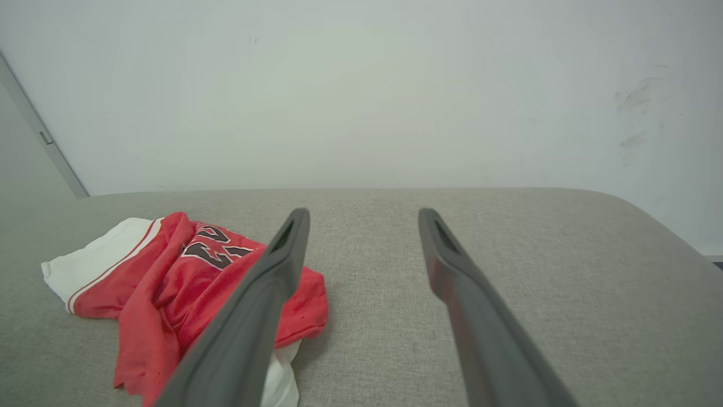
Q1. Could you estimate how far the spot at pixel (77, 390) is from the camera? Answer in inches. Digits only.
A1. 8.3

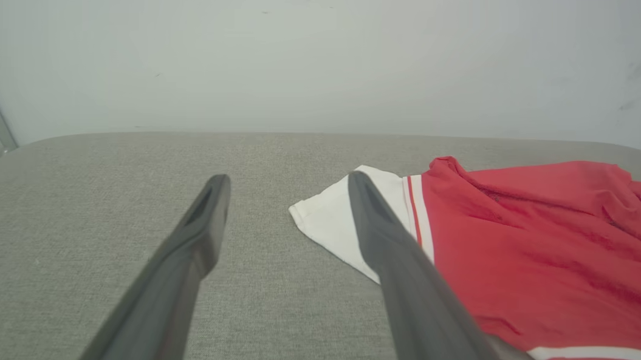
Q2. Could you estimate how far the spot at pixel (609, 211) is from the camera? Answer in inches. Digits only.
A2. 11.7

